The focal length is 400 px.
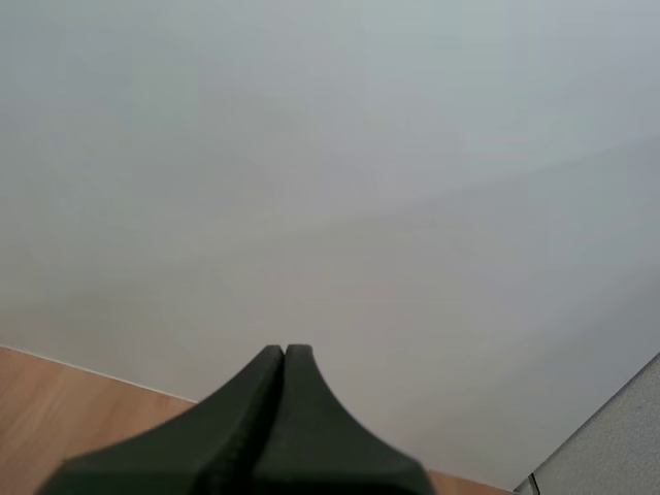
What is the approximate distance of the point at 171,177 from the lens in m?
0.382

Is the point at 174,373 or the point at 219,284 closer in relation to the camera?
the point at 219,284

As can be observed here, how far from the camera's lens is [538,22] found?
0.292 metres

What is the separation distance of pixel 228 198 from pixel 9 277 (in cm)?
29.9

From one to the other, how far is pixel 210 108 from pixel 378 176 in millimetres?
159

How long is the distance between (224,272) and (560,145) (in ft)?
1.139

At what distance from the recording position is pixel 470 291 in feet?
1.398

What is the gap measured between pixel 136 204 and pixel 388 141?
256 mm

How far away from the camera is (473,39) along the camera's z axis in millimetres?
301

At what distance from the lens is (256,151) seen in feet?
1.185

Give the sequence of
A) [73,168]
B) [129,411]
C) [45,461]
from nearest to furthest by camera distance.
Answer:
[73,168]
[45,461]
[129,411]

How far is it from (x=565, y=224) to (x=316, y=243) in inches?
9.55

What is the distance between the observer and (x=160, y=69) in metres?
0.329

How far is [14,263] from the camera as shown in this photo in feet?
1.483

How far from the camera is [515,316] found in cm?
43.9

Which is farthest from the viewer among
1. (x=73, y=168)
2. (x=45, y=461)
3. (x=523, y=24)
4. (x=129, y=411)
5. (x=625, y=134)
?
(x=129, y=411)

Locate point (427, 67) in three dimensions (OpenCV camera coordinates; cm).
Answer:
(7.5, -14.6, 31.4)

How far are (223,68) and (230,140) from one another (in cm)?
6.0

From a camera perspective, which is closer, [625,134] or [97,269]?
[625,134]

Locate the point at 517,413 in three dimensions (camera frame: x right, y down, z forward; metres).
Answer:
(0.241, 0.211, 0.517)

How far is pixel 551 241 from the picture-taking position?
0.391 m

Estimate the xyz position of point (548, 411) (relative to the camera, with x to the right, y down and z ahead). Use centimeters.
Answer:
(27.9, 20.8, 51.3)

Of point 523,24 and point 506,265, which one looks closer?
point 523,24
